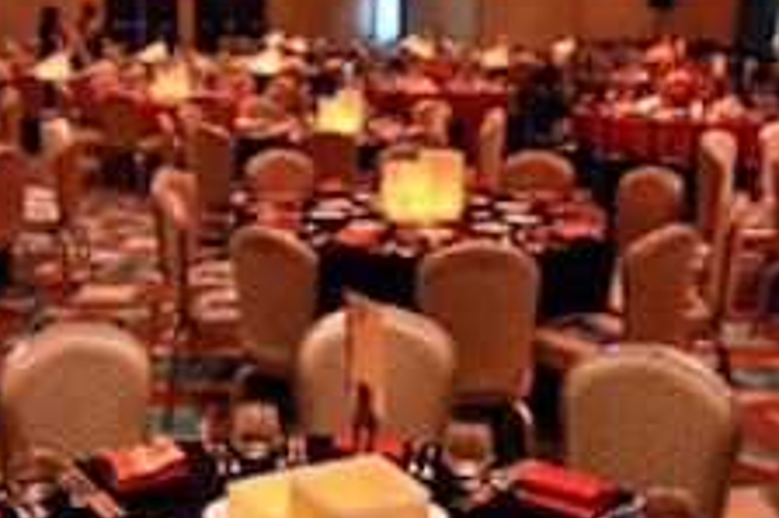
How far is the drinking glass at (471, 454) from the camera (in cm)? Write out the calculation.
Opposite edges: (467, 418), (467, 490)
Actual size ≈ 14.6 cm
Size in pixels = 490 − 418 = 72 px
Focal length ≈ 1120 px
Distance = focal length × actual size ÷ size in pixels = 1120 × 14.6 ÷ 72 = 227.1 cm
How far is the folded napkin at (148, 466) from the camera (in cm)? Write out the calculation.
Opposite edges: (102, 479), (187, 454)
Actual size ≈ 18.0 cm
Size in pixels = √((187 − 102)² + (479 − 454)²) = 89 px
Distance = focal length × actual size ÷ size in pixels = 1120 × 18.0 ÷ 89 = 226.5 cm
